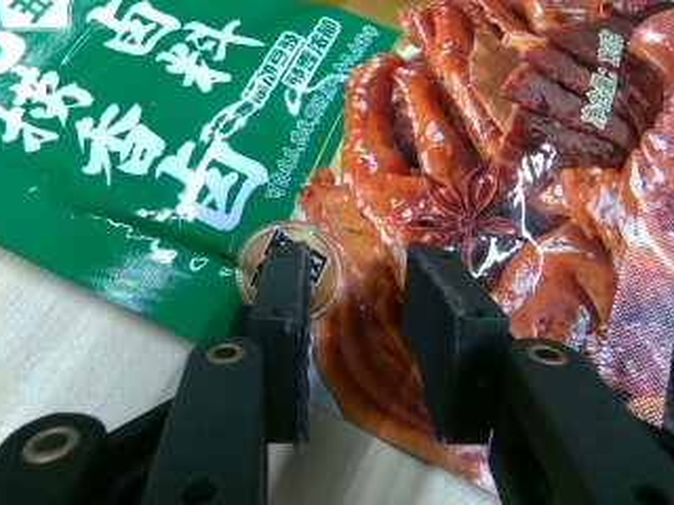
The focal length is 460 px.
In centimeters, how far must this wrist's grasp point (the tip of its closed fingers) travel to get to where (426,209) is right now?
2.6

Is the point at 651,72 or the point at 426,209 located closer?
the point at 426,209

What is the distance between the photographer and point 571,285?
0.376ft

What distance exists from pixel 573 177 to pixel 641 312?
0.125 ft

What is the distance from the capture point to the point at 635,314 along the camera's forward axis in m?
0.117

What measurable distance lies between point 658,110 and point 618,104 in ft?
0.044

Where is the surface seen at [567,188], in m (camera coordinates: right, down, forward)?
(0.061, -0.017, 0.123)

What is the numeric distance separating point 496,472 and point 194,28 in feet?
0.445

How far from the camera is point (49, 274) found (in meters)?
0.113

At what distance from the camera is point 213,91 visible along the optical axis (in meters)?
0.124

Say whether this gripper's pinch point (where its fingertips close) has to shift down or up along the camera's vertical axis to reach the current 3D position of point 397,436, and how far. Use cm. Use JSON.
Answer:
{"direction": "down", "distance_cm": 3.5}

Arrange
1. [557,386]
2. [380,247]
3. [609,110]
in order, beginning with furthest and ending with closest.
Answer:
[609,110] > [380,247] > [557,386]

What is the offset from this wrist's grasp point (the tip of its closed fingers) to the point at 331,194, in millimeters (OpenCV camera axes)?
(-6, -22, 2)

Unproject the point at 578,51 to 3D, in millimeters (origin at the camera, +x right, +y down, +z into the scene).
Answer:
(74, -62, 143)

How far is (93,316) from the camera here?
111 millimetres

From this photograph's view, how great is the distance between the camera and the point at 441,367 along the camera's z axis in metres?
0.076

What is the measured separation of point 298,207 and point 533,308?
62 mm

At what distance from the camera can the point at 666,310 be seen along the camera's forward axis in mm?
119

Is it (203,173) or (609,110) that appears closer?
(203,173)

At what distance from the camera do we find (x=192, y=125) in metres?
0.119

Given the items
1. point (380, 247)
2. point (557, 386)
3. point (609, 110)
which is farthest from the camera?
point (609, 110)

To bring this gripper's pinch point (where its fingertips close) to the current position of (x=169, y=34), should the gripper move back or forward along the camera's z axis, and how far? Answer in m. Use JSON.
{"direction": "forward", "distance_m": 0.018}

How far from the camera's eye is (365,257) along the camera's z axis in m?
0.112

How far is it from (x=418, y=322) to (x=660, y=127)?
0.107 m

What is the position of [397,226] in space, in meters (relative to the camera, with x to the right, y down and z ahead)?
(0.015, -0.007, 0.115)

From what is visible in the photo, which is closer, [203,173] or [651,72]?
[203,173]

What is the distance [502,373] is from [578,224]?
0.066m
